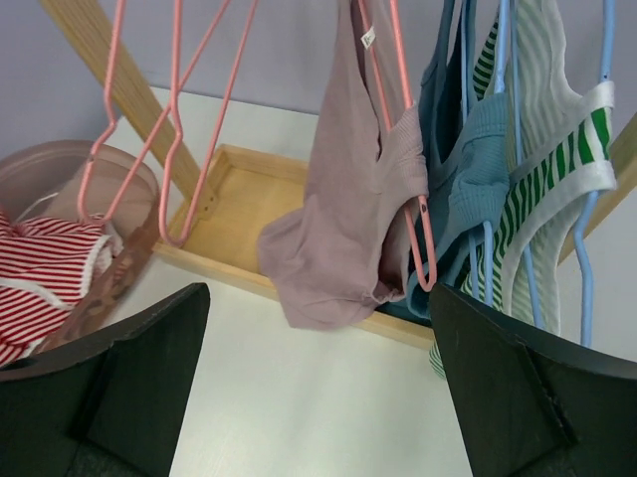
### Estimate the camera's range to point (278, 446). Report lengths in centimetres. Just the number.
50.5

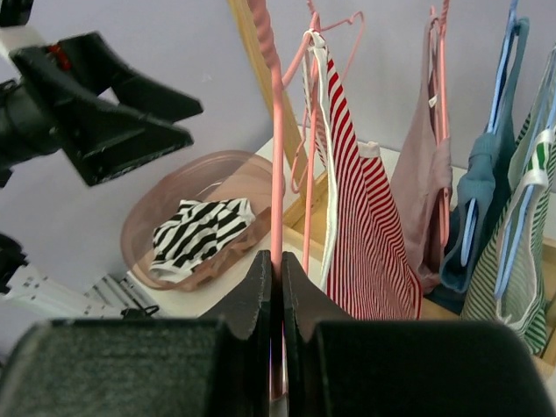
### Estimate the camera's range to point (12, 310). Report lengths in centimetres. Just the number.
79.1

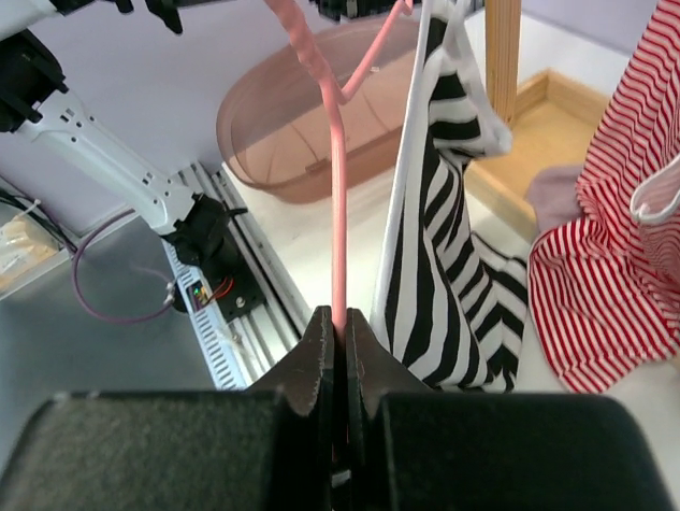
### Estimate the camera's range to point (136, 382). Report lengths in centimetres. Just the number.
61.6

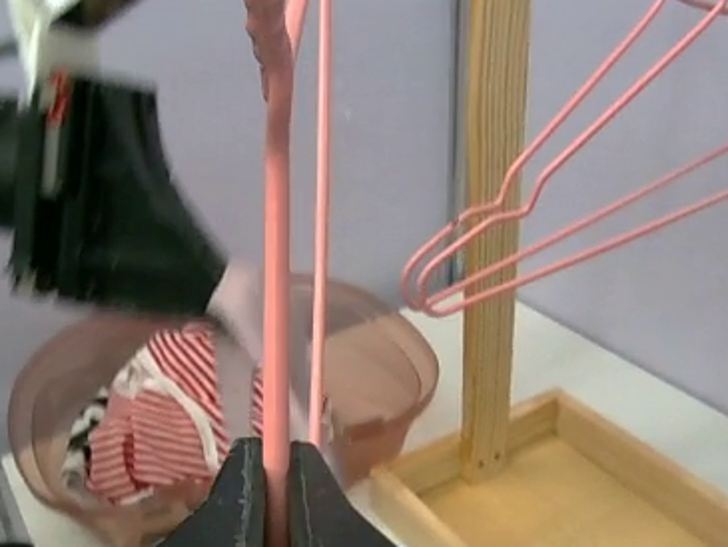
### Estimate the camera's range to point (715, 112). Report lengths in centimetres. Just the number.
79.4

